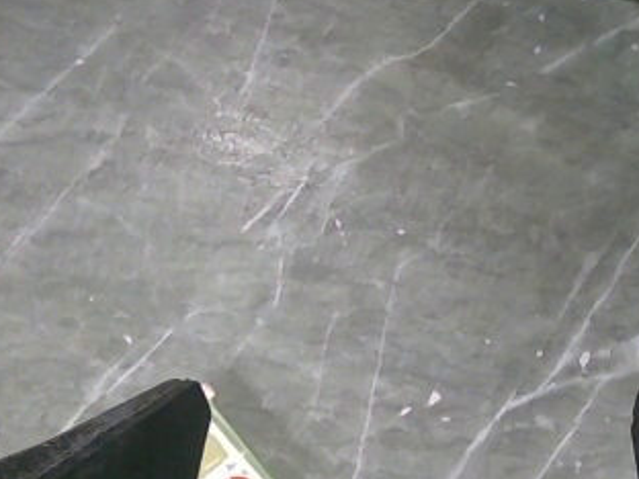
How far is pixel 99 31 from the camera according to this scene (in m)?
0.36

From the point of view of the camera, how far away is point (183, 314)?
339 mm

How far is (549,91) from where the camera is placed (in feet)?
1.17

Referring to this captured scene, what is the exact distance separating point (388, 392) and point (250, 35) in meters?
0.16

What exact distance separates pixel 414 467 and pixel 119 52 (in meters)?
0.21

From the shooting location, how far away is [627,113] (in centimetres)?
35.3

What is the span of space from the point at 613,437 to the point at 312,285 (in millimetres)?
144

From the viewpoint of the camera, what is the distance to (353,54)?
0.36 metres

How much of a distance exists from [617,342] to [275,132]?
17.3cm

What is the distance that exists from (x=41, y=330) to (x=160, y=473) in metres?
0.22

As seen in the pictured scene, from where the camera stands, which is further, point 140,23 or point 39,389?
point 140,23

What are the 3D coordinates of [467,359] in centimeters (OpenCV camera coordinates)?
(6.3, 5.1, 33.2)

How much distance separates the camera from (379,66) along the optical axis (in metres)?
0.36

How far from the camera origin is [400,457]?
325 mm

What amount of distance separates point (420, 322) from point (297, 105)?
0.352 ft

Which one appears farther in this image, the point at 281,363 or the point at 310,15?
the point at 310,15

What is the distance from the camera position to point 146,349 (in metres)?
0.34

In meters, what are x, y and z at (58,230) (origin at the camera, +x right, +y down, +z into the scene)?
(-0.104, -0.003, 0.348)

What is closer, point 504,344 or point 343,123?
point 504,344

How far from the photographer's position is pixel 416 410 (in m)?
0.33

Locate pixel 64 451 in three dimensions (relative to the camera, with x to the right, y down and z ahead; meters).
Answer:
(-0.034, 0.029, 0.114)
